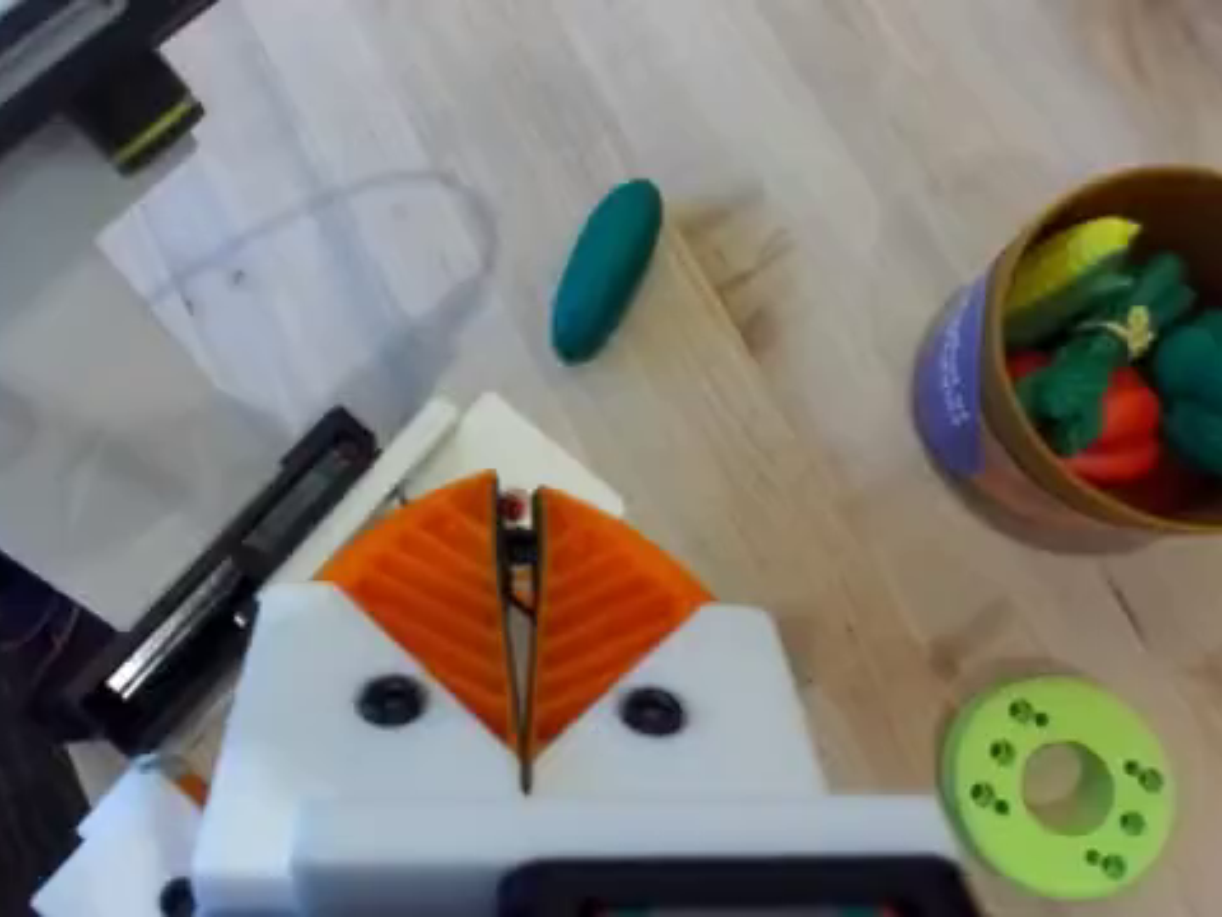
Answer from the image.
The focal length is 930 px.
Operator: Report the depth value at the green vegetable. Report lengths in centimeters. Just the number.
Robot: 41.4
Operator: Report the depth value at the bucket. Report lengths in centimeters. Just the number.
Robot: 35.2
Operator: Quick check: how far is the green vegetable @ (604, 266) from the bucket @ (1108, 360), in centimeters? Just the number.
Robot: 20.0
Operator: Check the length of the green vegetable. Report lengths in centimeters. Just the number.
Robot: 9.2
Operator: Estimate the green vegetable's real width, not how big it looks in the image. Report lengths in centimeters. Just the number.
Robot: 3.3
